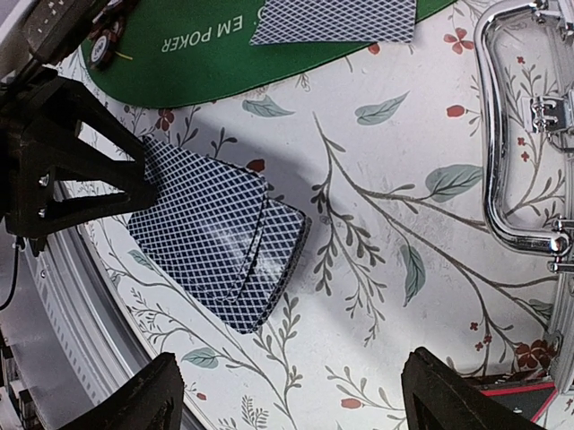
The sideways correction needed to align the end effector with the chrome handle is 8.9 cm to the right.
Pointing the TCP at the chrome handle means moving it in the image up.
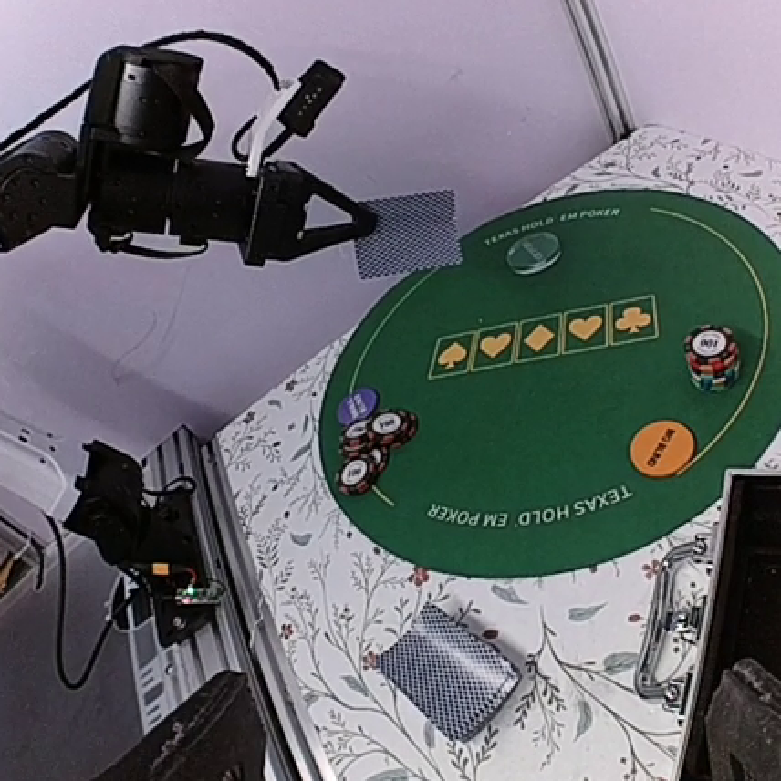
The sideways correction needed to align the end effector with the orange button is 13.8 cm to the right.
